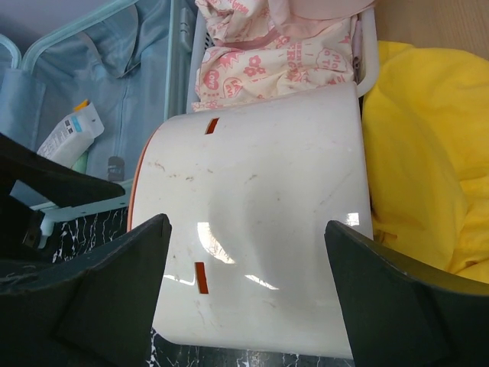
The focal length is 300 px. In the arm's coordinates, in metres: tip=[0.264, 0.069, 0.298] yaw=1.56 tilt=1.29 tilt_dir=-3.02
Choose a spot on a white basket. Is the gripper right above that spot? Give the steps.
White basket: at (202, 41)
Spot straight below the gripper: (270, 240)
Gap right in the picture ≈ -0.151 m
Gap up in the picture ≈ 0.362 m
Picture right, in the arm's axes = (cos(yaw), sin(yaw)) = (cos(1.56), sin(1.56)) = (0.011, 1.000)
Picture up, in the arm's axes = (-sin(yaw), cos(yaw)) = (-1.000, 0.011)
Move = gap right · picture right + gap up · picture up = -0.151 · (0.011, 1.000) + 0.362 · (-1.000, 0.011) = (-0.364, -0.147) m
New position = tip + move = (0.264, 0.069) + (-0.364, -0.147) = (-0.100, -0.078) m
Distance to move = √((-0.364)² + (-0.147)²) = 0.393 m
Lined up (within 0.02 m)? 0.393 ≥ 0.02, so no
